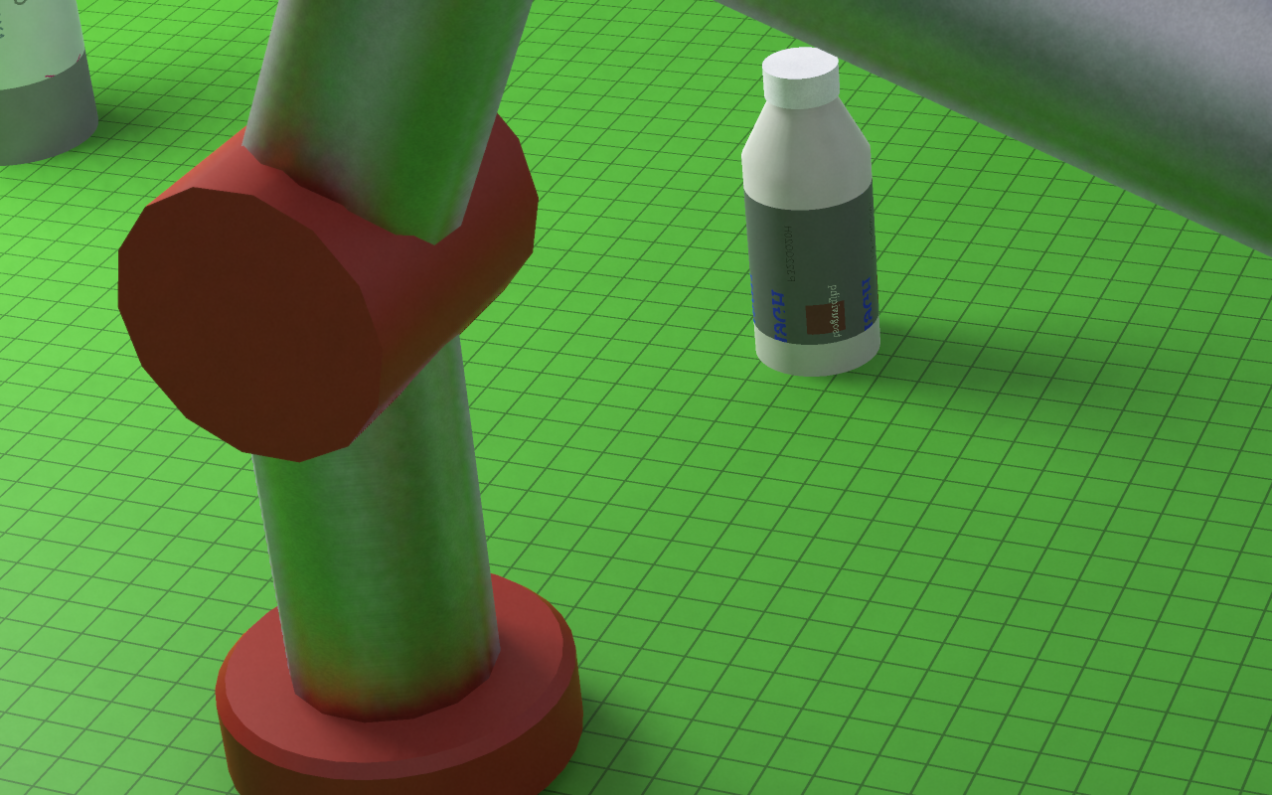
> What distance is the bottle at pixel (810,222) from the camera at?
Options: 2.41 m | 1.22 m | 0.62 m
1.22 m
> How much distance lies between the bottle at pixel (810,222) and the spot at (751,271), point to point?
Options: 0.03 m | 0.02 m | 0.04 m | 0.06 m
0.04 m
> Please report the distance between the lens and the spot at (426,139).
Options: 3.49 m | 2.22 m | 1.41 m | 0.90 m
0.90 m
